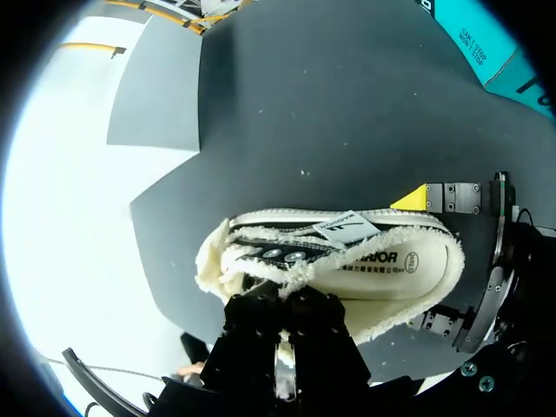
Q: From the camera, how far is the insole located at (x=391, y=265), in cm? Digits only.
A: 12.7
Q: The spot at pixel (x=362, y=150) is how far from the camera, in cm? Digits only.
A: 14.9
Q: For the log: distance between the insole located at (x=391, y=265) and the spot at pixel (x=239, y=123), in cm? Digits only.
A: 21.9
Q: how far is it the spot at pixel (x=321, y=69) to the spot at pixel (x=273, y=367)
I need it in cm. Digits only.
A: 23.7
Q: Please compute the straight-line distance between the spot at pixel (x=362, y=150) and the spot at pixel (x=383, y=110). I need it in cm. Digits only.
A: 4.7
